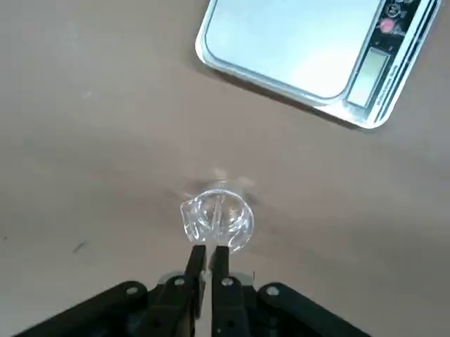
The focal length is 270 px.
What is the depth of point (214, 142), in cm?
29.5
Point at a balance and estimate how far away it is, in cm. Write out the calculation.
Location: (341, 56)
Edges: (206, 64), (412, 64)
Apparent size = 412 - 206 = 206 px
Physical size ≈ 20.0 cm
Distance from the camera = focal length · physical size / apparent size = 270 · 20.0 / 206 = 26.2 cm
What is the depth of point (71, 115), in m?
0.296
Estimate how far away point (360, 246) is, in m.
0.305
